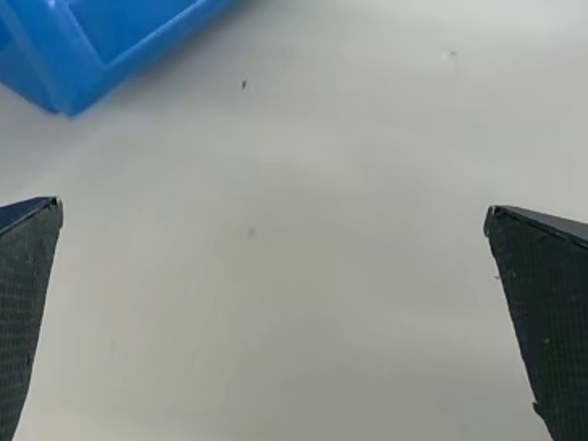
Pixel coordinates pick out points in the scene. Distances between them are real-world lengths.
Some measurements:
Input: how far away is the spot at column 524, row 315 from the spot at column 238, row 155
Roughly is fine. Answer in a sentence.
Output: From the spot at column 238, row 155 to the spot at column 524, row 315 it is 0.12 meters.
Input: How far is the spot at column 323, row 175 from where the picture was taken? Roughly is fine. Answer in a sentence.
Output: The distance from the camera to the spot at column 323, row 175 is 0.19 meters.
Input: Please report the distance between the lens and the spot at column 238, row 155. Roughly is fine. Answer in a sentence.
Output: From the viewpoint of this photo, the spot at column 238, row 155 is 0.19 meters away.
